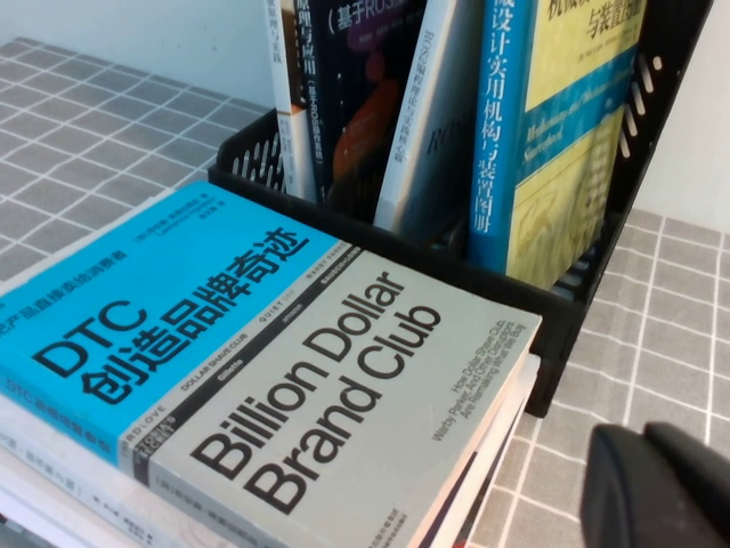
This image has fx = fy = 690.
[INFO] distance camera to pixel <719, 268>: 57.3 cm.
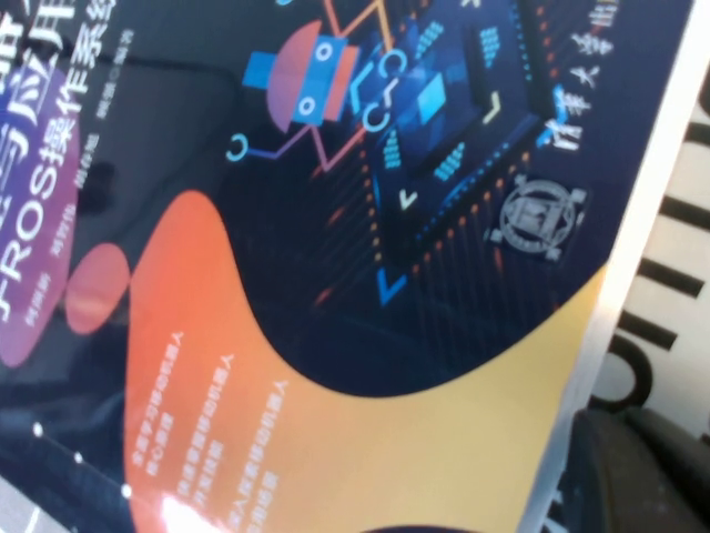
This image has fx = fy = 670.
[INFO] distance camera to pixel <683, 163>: 12.5 cm.
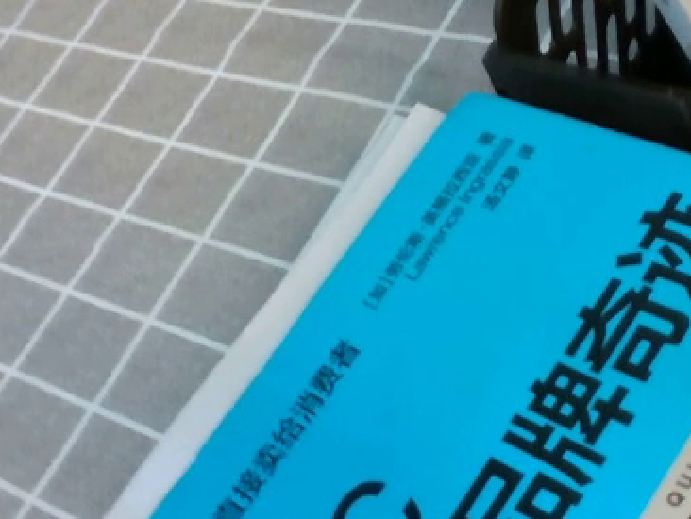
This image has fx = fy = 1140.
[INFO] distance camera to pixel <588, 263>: 27.7 cm.
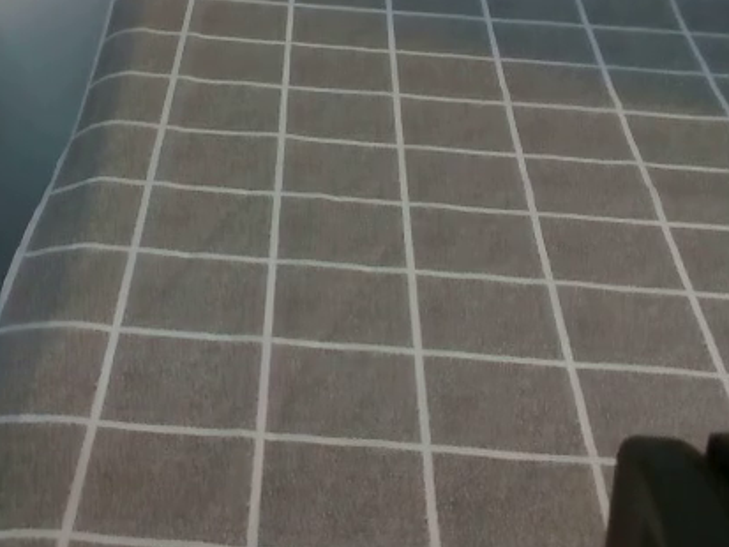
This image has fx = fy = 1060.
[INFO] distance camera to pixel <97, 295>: 37.9 cm.
